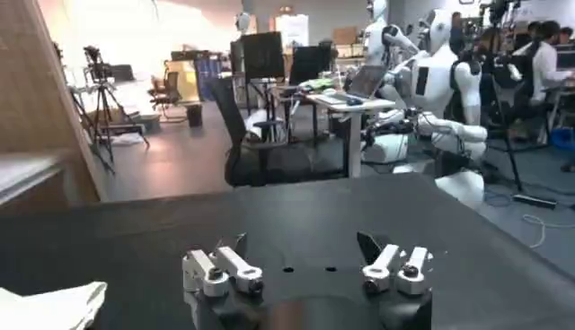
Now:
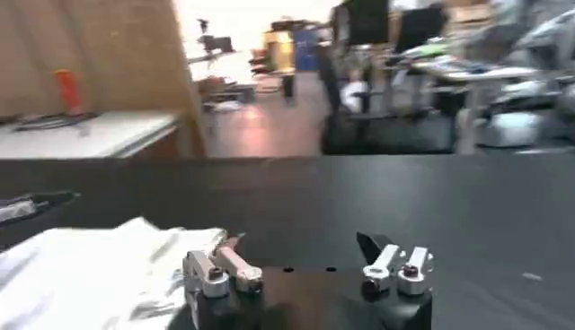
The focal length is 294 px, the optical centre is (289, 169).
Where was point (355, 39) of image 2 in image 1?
[251, 73]
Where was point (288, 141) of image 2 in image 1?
[197, 172]
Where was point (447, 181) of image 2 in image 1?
[322, 204]
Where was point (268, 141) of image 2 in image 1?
[175, 174]
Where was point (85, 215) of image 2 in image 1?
out of view
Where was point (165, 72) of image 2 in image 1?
[43, 108]
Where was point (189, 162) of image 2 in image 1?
[72, 210]
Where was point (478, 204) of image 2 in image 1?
[343, 220]
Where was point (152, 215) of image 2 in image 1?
[22, 277]
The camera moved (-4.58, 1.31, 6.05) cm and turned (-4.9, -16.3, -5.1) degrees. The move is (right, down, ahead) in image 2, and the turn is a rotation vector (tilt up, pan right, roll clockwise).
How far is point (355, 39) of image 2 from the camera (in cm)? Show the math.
In image 1: (251, 73)
Lens distortion: small
With the camera's turn undone = (251, 73) rotated by (4.9, 16.3, 5.1) degrees = (346, 44)
Disparity in x = 346 - 355 = -9 px, too small to triangulate
Estimated depth: about 229.3 cm
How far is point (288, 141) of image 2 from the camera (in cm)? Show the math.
In image 1: (197, 172)
Lens distortion: small
With the camera's turn undone = (197, 172) rotated by (4.9, 16.3, 5.1) degrees = (284, 143)
Disparity in x = 284 - 288 = -4 px, too small to triangulate
Estimated depth: about 333.5 cm
